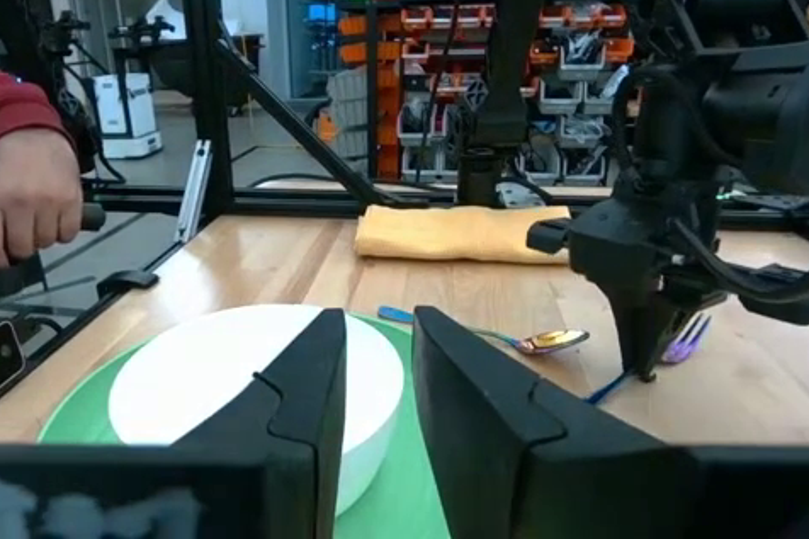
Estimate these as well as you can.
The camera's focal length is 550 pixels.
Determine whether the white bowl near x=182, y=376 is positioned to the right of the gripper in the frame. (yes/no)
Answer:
No.
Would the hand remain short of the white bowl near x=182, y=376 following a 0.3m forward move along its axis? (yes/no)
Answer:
No.
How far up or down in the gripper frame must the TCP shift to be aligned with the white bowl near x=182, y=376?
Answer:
Down: 0.122m.
